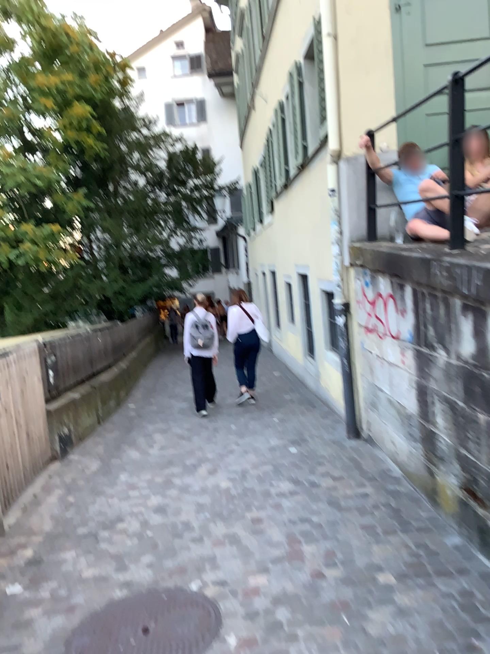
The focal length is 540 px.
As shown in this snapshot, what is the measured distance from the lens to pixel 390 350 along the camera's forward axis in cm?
413

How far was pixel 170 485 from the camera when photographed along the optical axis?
15.0ft

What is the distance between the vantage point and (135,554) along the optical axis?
3.36m

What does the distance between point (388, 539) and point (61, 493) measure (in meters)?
2.82

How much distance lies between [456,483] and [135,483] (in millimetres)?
2759

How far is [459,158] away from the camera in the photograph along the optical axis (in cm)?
307

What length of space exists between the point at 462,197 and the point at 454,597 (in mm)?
2063

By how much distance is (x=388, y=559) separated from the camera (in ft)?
9.63

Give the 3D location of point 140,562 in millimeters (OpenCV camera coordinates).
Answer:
(-620, 1448, 3250)

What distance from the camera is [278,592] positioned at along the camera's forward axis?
9.01 ft

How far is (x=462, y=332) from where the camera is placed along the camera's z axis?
9.34 ft

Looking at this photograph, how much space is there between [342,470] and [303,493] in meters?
0.54

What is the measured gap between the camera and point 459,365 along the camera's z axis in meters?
2.92

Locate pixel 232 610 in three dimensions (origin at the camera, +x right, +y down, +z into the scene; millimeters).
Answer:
(-57, 1415, 2645)

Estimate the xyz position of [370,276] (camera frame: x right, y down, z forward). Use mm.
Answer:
(1047, -364, 4508)

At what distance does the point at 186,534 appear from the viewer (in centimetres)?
357

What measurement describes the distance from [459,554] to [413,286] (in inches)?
62.0
